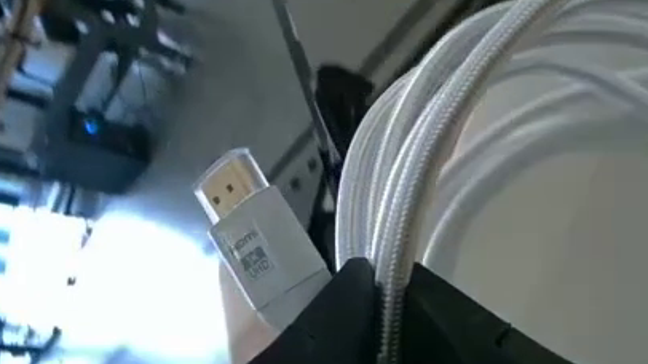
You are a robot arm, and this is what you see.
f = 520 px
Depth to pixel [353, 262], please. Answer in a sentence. Seen from the camera, pixel [353, 262] lies at a depth of 11 centimetres.
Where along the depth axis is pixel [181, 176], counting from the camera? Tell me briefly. Pixel [181, 176] sits 258 centimetres from the camera.
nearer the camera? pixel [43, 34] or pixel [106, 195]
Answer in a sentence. When pixel [43, 34] and pixel [106, 195] are compared by distance to the camera, the closer is pixel [43, 34].
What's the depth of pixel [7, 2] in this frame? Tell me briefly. The camera is separated from pixel [7, 2] by 258 centimetres.
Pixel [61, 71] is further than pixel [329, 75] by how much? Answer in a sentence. How much farther pixel [61, 71] is than pixel [329, 75] from the camera: 243 centimetres.
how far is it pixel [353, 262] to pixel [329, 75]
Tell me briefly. The estimated distance from pixel [329, 75] to pixel [353, 262] is 27 centimetres.
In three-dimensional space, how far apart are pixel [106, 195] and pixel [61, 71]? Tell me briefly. The estimated distance from pixel [61, 71] to pixel [106, 195] is 85 centimetres.
